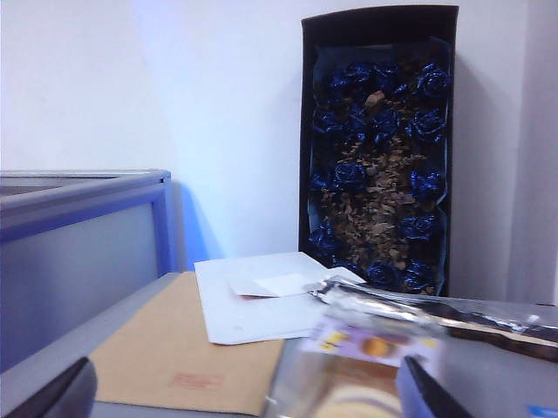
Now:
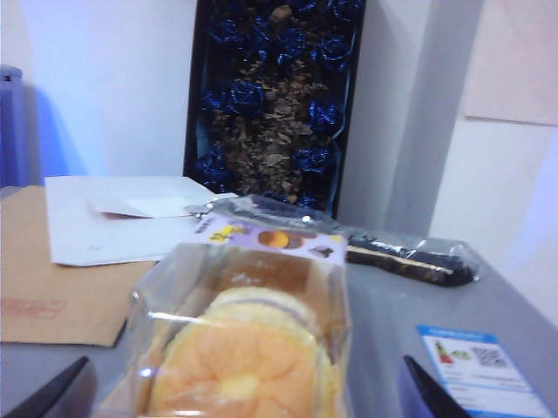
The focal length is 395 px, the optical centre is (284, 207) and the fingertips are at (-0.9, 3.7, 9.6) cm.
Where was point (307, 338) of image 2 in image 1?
out of view
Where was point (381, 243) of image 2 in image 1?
[491, 317]
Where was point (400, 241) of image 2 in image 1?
[510, 316]
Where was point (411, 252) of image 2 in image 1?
[522, 328]
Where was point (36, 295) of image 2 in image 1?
[202, 371]
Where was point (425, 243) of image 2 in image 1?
[536, 317]
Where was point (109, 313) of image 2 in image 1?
[255, 388]
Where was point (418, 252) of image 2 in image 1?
[529, 327]
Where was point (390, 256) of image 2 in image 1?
[500, 332]
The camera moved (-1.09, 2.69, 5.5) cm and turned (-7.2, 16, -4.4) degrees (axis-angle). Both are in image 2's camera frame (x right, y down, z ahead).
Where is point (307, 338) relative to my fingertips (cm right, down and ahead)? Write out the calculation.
In image 1: out of view, so can't triangulate
Depth ~ 12.5 cm
Right of the camera = (x - centre x) * depth / focal length = (307 - 284) * 12.5 / 395 = 0.7 cm
Down from the camera = (y - centre y) * depth / focal length = (338 - 207) * 12.5 / 395 = 4.1 cm
From the fingertips = (right, down, depth) - fingertips = (0.7, 4.1, 12.5) - (-0.9, 3.7, 9.6) = (1.6, 0.4, 2.9) cm
Between the fingers? no
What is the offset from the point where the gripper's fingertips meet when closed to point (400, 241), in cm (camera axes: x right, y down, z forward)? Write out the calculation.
In image 1: (510, 316)
Lens distortion: small
Corrected for the turn = (510, 316) rotated by (7.2, -16, 4.4) degrees = (371, 266)
Parallax in x = 371 - 400 = -29 px
Pixels from centre = 371 - 284 = 87 px
Depth = (focal length * move right - pixels from centre * move ahead) / parallax = (395 * (-1.09) - 87 * 5.5) / (-29) = (-430.55 - 478.5) / (-29) = -909.05 / (-29) = 31.3 cm
Right of the camera = (x - centre x) * depth / focal length = (400 - 284) * 31.3 / 395 = 9.2 cm
Down from the camera = (y - centre y) * depth / focal length = (241 - 207) * 31.3 / 395 = 2.7 cm
From the fingertips = (right, down, depth) - fingertips = (9.2, 2.7, 31.3) - (-0.9, 3.7, 9.6) = (10.1, -1.0, 21.7) cm
Between the fingers? no
